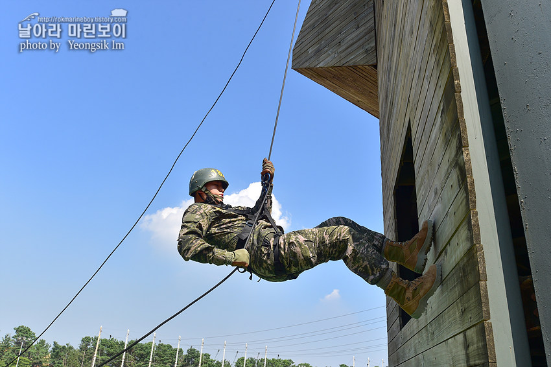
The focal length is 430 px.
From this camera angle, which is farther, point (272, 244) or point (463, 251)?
point (272, 244)

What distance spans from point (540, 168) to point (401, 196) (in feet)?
12.2

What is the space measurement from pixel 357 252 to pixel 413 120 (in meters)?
1.17

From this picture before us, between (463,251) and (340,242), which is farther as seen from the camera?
(340,242)

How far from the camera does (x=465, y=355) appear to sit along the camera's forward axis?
2.02 metres

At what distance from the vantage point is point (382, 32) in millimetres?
5832

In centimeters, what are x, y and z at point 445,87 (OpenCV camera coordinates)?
(94, -53, 241)

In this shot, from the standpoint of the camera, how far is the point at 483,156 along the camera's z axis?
2.05 metres

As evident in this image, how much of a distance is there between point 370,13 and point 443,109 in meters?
5.41

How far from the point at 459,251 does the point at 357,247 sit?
1317 mm

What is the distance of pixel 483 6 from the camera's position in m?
2.03

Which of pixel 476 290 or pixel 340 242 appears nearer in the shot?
pixel 476 290

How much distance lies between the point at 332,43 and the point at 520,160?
22.2 feet

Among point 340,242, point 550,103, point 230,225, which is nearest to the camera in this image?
point 550,103

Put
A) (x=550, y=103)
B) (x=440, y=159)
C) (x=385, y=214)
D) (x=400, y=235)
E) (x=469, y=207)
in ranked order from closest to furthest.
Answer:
(x=550, y=103), (x=469, y=207), (x=440, y=159), (x=400, y=235), (x=385, y=214)

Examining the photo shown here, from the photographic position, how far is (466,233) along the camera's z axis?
201cm

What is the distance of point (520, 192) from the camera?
5.50 ft

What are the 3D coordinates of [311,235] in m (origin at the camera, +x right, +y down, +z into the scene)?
(0.30, 0.44, 3.63)

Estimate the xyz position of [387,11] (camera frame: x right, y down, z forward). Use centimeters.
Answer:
(136, -208, 527)

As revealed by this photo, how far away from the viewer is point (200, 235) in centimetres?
396

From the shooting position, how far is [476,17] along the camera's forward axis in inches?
102

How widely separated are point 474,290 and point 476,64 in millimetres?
1152

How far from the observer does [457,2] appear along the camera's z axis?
2.44m
